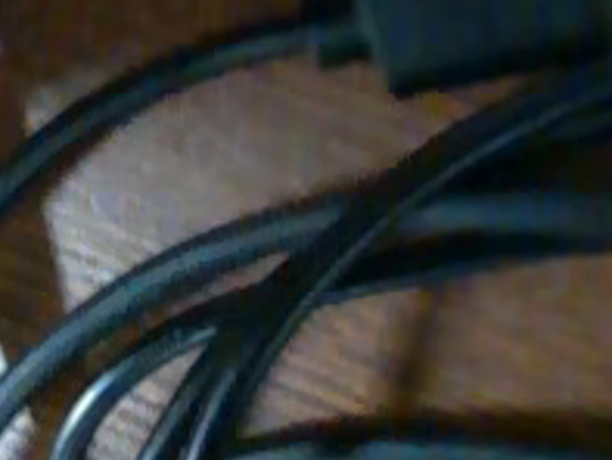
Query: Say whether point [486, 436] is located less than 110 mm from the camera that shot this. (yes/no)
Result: Yes.
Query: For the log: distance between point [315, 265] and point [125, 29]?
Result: 31 mm.
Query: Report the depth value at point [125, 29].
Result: 97 mm.
